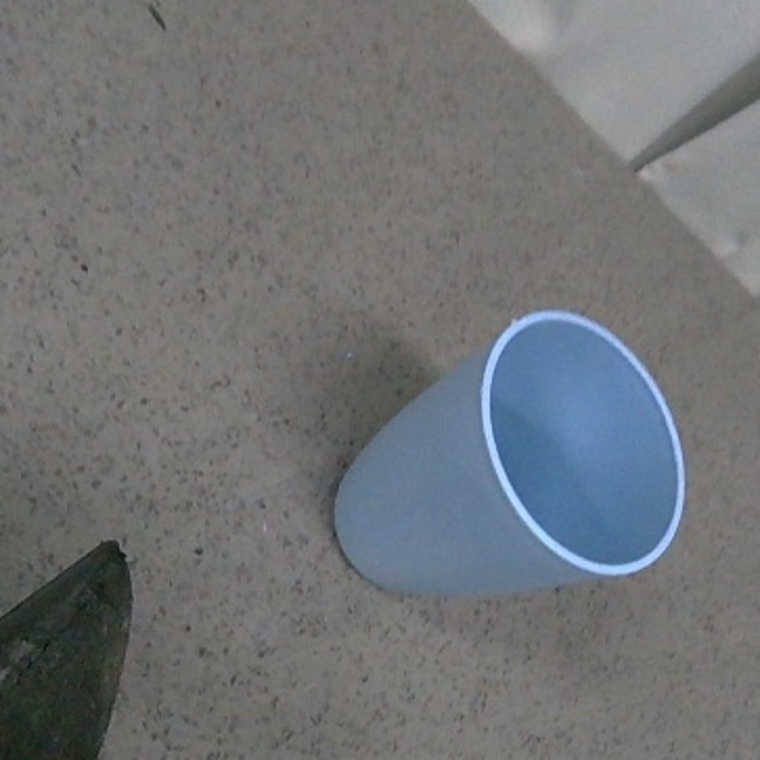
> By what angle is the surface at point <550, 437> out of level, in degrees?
82
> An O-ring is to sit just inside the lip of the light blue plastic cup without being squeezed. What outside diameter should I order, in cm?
7.5
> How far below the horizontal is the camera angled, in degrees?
49
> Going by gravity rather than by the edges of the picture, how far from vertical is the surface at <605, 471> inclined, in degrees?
3
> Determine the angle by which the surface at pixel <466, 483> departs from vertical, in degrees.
6
